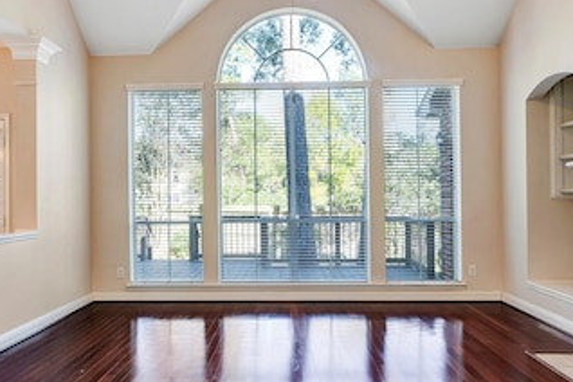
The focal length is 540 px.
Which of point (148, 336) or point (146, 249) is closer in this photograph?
point (148, 336)

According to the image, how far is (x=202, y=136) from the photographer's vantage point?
6.28 metres

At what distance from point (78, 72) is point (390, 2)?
11.6ft

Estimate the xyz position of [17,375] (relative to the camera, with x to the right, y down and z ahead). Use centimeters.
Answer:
(-188, 129, 367)

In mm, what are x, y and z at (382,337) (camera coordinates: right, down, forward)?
(818, 1266, 4695)

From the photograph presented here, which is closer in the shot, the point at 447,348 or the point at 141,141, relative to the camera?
the point at 447,348

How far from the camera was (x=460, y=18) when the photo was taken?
5942 millimetres

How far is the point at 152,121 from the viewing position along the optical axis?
6324 mm

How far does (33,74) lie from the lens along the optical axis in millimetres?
4885

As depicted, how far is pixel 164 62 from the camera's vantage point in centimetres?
628

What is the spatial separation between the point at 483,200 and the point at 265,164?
8.26ft

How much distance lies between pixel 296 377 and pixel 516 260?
11.0 feet

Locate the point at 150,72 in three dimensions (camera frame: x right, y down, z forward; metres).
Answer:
(-1.61, -1.38, 6.28)

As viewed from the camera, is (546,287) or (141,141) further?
(141,141)

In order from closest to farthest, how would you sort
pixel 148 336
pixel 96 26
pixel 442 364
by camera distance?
pixel 442 364 → pixel 148 336 → pixel 96 26

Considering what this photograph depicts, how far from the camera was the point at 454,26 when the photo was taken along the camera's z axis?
19.8ft

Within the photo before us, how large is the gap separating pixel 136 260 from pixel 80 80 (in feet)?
7.08

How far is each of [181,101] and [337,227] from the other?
2354mm

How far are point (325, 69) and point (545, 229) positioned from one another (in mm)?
2927

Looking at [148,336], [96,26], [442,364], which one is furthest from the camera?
[96,26]

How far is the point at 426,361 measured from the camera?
405 centimetres

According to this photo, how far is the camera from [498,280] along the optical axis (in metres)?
6.26

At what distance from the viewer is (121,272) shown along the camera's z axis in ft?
20.5
